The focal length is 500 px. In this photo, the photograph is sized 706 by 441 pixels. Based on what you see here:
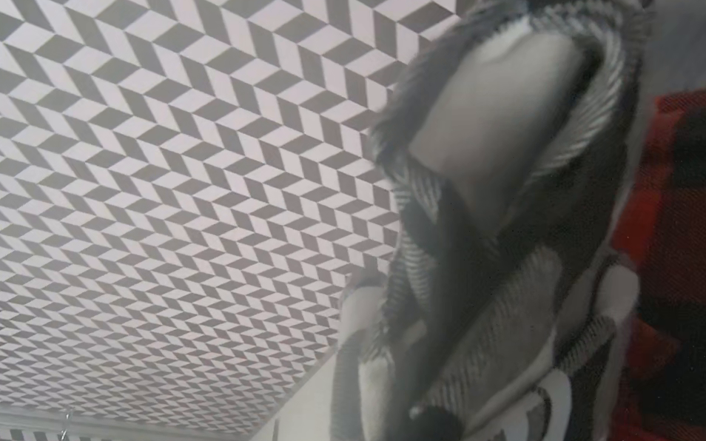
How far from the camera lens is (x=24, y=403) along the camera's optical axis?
0.804 meters

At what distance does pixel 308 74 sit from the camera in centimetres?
39.3

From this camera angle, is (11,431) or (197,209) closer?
(197,209)

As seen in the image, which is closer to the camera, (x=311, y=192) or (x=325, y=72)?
(x=325, y=72)

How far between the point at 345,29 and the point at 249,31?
0.229 feet

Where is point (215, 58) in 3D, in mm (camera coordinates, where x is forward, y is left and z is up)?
(377, 105, 113)

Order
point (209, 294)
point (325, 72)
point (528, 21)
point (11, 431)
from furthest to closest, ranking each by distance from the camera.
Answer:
point (11, 431)
point (209, 294)
point (325, 72)
point (528, 21)

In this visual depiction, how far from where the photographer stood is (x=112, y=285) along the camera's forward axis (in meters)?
0.581

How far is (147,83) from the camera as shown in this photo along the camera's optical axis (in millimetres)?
387

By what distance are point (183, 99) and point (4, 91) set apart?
0.462 ft

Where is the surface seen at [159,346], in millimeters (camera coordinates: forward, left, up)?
(694, 282, -172)

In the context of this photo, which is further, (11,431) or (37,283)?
(11,431)

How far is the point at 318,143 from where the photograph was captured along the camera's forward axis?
446 millimetres

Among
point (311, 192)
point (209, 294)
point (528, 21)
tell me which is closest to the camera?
point (528, 21)

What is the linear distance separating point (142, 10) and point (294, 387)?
0.612m

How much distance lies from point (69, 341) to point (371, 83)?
55.8cm

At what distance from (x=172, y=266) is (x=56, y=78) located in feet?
0.795

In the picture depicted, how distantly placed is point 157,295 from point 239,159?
0.250 metres

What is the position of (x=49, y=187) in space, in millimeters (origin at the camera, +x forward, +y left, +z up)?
(460, 292, 29)

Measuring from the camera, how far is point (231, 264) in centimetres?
56.8

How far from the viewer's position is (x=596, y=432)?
117 millimetres

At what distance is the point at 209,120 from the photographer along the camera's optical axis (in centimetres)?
41.9

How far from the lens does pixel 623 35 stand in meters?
0.086
